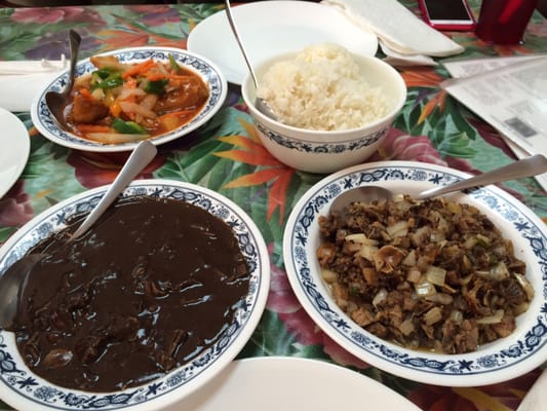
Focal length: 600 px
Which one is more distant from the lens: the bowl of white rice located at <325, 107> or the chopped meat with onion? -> the bowl of white rice
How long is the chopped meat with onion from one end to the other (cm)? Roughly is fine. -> 20 centimeters
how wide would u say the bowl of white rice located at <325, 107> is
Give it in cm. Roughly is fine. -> 18 centimeters
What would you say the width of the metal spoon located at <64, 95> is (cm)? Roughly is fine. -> 4 centimeters
